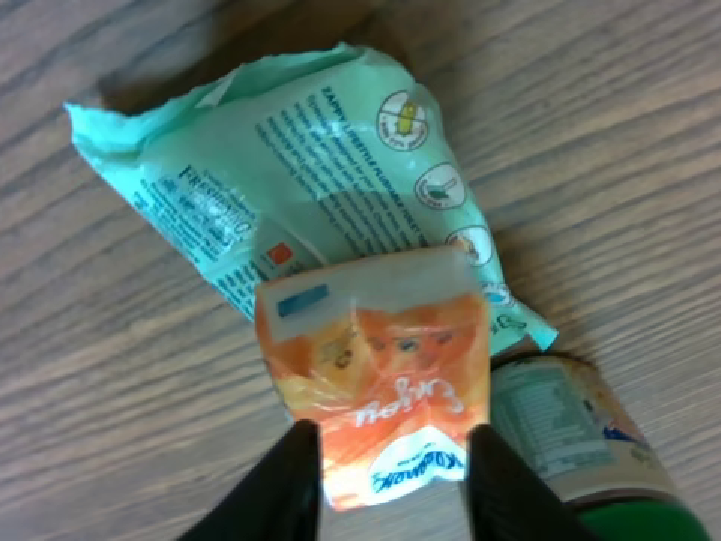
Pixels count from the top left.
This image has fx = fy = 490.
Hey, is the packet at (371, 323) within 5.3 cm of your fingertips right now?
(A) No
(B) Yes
B
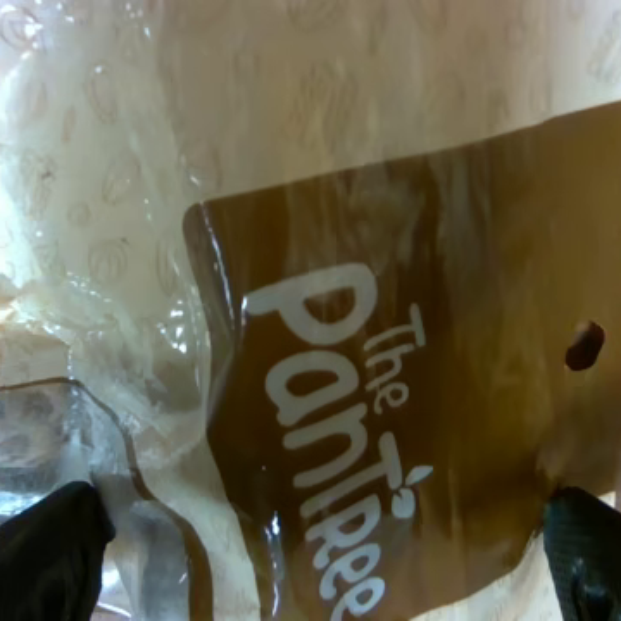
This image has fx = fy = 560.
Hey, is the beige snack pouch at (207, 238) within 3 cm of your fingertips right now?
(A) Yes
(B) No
B
